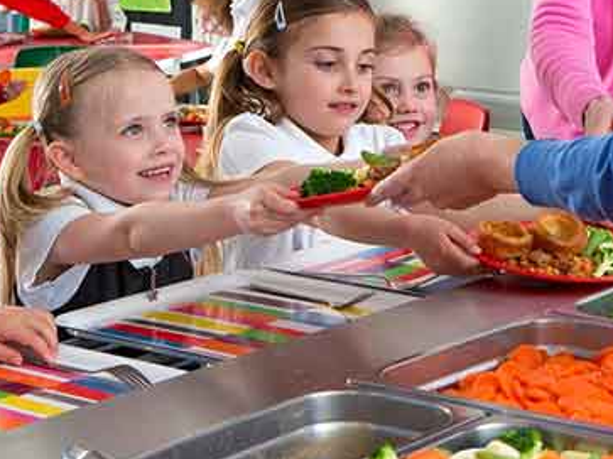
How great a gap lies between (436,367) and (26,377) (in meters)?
0.47

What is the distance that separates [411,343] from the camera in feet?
6.60

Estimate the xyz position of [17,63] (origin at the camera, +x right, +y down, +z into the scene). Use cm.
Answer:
(-103, -59, 611)

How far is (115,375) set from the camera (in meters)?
1.85

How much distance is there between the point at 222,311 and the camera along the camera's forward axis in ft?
7.24

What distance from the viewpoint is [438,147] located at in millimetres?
2271

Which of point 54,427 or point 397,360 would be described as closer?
point 54,427

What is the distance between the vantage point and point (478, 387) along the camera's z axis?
1835 mm

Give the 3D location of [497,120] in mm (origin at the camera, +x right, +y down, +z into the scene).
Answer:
(872, -498, 7920)

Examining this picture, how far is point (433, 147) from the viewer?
2285mm

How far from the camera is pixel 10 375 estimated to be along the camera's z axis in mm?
1871

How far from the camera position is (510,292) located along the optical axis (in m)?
2.32

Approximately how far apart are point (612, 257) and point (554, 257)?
8 centimetres

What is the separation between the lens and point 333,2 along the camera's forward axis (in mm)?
3325

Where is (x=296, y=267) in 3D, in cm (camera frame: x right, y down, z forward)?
(-1, 6, 251)

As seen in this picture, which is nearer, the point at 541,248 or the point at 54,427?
the point at 54,427

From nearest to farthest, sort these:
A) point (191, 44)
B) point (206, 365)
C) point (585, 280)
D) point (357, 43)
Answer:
point (206, 365) < point (585, 280) < point (357, 43) < point (191, 44)

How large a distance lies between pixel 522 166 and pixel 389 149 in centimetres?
58

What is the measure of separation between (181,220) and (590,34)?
35.3 inches

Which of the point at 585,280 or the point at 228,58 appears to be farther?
the point at 228,58

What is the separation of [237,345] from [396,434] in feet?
1.11

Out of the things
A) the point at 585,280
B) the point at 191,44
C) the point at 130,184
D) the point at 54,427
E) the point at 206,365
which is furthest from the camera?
the point at 191,44

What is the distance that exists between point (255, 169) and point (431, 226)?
739 millimetres
